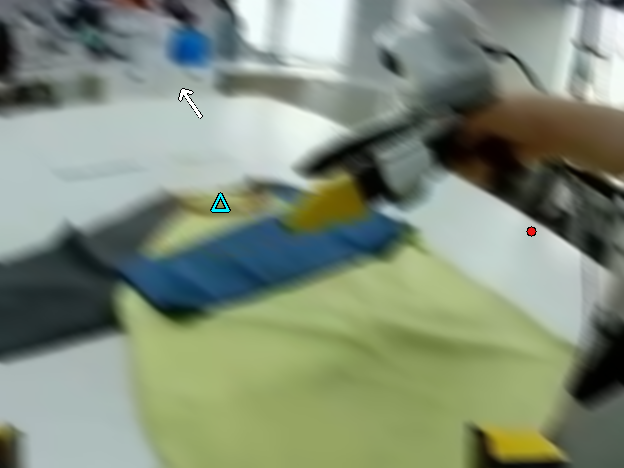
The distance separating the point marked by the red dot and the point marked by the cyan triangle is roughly 53.6 cm.
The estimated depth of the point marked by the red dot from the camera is 61.2 cm.
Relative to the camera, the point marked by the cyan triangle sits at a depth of 43.3 cm.
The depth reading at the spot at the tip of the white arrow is 228.9 cm.
